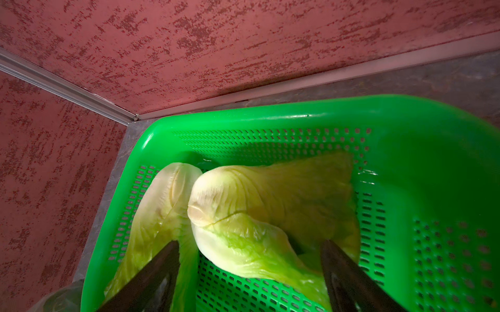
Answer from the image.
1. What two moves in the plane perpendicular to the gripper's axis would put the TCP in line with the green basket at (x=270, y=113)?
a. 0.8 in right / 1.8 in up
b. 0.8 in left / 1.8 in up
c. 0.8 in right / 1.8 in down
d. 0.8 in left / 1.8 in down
a.
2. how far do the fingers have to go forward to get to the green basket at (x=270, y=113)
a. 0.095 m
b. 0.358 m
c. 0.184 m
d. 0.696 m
a.
